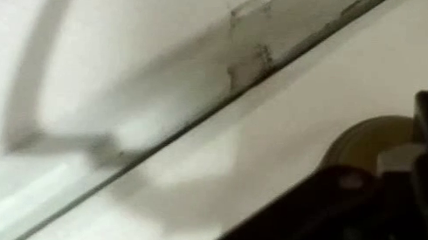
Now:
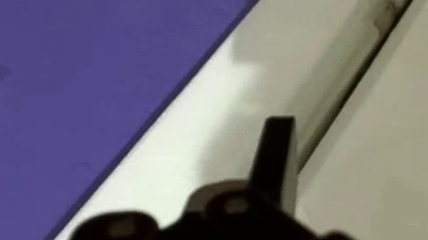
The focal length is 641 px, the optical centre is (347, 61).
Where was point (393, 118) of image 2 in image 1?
[191, 220]
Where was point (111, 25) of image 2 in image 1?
out of view
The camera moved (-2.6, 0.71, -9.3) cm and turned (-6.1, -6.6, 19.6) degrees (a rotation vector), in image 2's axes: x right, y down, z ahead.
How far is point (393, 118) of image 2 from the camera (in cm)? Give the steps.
Match in image 1: (191, 220)
Lens distortion: small
Corrected for the turn = (191, 220) rotated by (6.1, 6.6, -19.6) degrees = (317, 177)
Shift in x = 317 - 393 = -76 px
Pixels from centre = 317 - 347 = -30 px
Depth = (focal length * move right - pixels from centre * move ahead) / shift = (641 * (-2.6) - (-30) * (-9.3)) / (-76) = (-1666.6 - 279) / (-76) = -1945.6 / (-76) = 25.6 cm
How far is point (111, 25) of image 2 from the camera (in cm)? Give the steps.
Match in image 1: out of view, so can't triangulate
Depth ≈ 28.0 cm
